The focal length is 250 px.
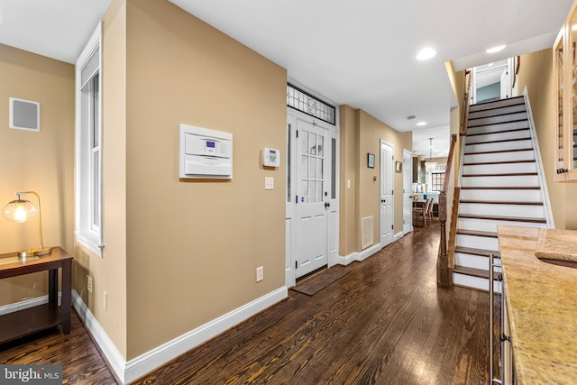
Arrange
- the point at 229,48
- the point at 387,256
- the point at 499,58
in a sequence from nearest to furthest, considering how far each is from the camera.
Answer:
the point at 229,48 → the point at 499,58 → the point at 387,256

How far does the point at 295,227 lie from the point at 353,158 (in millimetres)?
1631

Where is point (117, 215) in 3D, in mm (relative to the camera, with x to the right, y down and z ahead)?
(-1094, 150, 1626)

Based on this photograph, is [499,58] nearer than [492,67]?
Yes

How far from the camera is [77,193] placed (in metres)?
2.38

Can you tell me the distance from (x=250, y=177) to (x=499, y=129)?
15.8ft

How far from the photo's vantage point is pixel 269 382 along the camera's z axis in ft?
5.11

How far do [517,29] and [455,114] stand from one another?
211 cm

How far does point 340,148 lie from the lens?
3.82 metres

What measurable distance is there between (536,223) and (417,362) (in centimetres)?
264

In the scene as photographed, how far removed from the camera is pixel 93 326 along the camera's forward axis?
77.8 inches

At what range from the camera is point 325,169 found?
143 inches

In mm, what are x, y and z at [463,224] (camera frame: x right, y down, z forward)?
(2459, 455, 3559)

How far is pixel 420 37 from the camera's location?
2109mm

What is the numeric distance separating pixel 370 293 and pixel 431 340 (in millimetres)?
879

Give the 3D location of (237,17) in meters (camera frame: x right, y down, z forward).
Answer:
(-0.37, -1.28, 1.86)

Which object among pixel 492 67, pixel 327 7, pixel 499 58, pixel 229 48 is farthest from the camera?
pixel 492 67

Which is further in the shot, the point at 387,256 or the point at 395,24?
the point at 387,256

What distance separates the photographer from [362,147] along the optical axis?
161 inches

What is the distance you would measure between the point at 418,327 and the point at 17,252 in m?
3.35

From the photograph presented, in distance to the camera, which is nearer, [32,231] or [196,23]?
[196,23]

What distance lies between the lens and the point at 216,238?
2025 mm

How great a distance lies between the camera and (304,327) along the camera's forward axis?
215 cm
